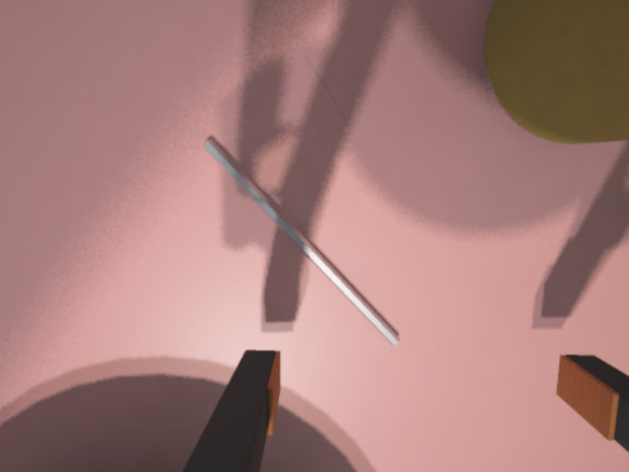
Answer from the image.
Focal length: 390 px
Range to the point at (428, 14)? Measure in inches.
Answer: ~4.1 inches
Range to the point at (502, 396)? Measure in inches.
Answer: ~4.9 inches
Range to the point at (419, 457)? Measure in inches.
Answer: ~5.1 inches
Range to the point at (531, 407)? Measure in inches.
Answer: ~5.0 inches
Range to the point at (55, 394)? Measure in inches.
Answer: ~4.8 inches
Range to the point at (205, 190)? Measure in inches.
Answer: ~4.4 inches
